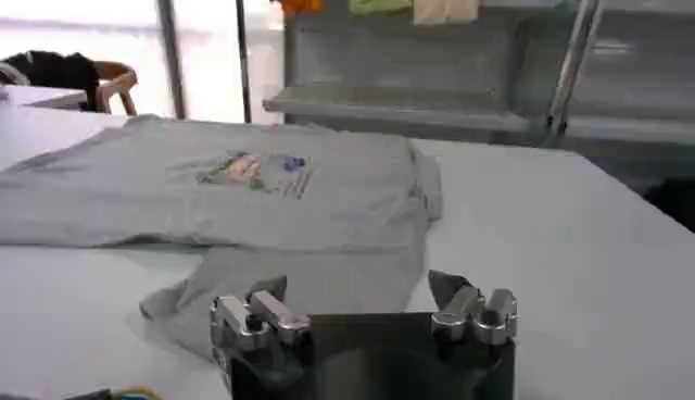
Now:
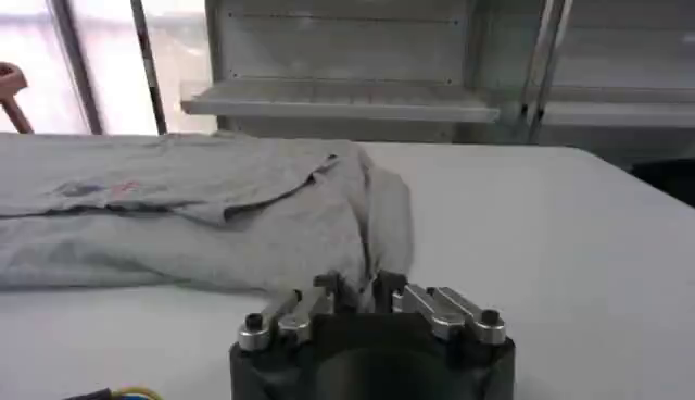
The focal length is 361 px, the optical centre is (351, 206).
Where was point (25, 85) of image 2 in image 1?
[136, 82]
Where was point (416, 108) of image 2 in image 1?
[457, 115]
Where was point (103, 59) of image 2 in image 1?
[194, 62]
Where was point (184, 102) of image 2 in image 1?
[265, 101]
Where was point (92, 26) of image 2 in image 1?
[187, 36]
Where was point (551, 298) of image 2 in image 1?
[513, 222]
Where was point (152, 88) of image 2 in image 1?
[244, 88]
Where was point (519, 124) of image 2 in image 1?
[546, 132]
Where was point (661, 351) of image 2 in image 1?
[562, 244]
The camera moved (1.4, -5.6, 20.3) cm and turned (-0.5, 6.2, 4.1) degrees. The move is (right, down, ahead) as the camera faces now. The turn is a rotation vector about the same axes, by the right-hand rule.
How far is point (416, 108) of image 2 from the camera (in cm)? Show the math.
In image 1: (457, 115)
Lens distortion: small
Without the rotation = (457, 115) rotated by (0.5, -6.2, -4.1) degrees = (409, 108)
Parallax in x = 409 − 416 = -7 px, too small to triangulate
Estimated depth ≈ 99.6 cm
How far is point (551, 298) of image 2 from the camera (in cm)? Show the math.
In image 1: (513, 222)
Lens distortion: small
Without the rotation = (513, 222) rotated by (0.5, -6.2, -4.1) degrees = (469, 208)
Parallax in y = 208 − 298 = -90 px
Pixels from centre = 208 − 206 = 2 px
Depth = (focal length × move down − pixels from centre × move ahead) ÷ parallax = (361 × (-5.6) − 2 × 20.3) ÷ (-90) = (-2021.6 − 40.6) ÷ (-90) = -2062.2 ÷ (-90) = 22.9 cm
